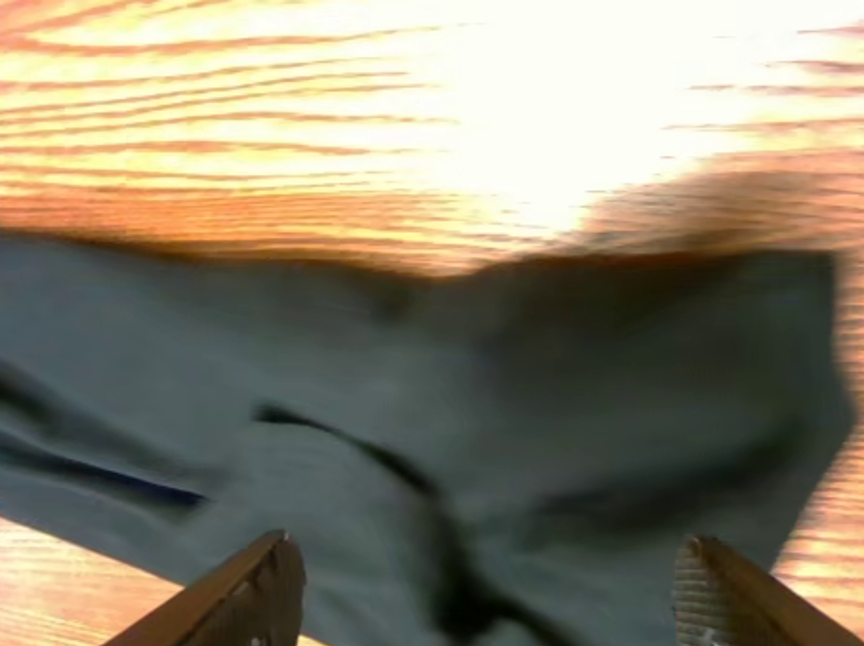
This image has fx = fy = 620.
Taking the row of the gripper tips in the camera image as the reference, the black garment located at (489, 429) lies above it.
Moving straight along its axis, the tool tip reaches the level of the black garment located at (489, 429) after 10.7 centimetres.
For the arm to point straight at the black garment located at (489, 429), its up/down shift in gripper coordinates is 4.4 centimetres down.
